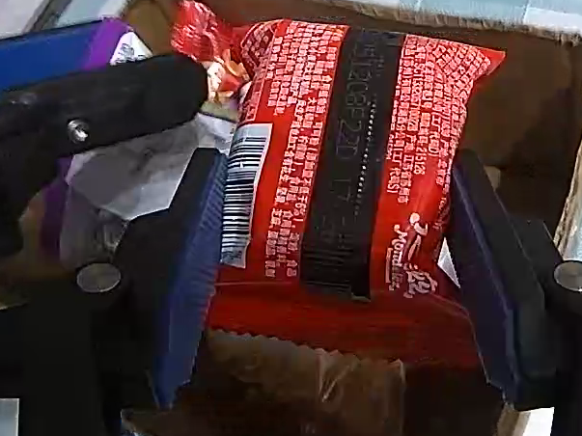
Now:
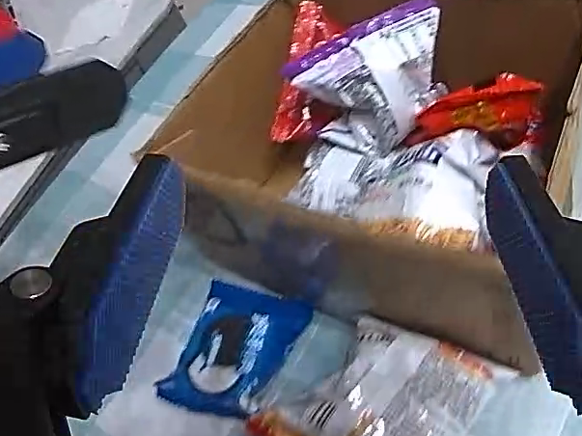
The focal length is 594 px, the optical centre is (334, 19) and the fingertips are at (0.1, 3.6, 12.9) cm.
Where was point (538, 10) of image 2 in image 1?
[528, 50]
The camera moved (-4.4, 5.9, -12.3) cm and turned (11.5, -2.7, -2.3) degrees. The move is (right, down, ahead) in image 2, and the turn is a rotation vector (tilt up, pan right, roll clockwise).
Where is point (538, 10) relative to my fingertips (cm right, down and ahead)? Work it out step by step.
Same point in image 1: (528, 50)
Lens distortion: small
Corrected for the turn = (528, 50) rotated by (-11.5, 2.7, 2.3) degrees = (563, 183)
Parallax in y = 183 − 10 = 173 px
Pixels from centre = 183 − 19 = 164 px
Depth = (focal length × move down − pixels from centre × move ahead) / parallax = (594 × 5.9 − 164 × (-12.3)) / 173 = (3504.6 − (-2017.2)) / 173 = 5521.8 / 173 = 31.9 cm
Right of the camera ≈ 11.4 cm
Down from the camera ≈ -0.5 cm
From the fingertips = (right, down, depth) − fingertips = (11.4, -0.5, 31.9) − (0.1, 3.6, 12.9) = (11.3, -4.1, 19.0) cm
If I closed now, would that point be between the fingertips? no
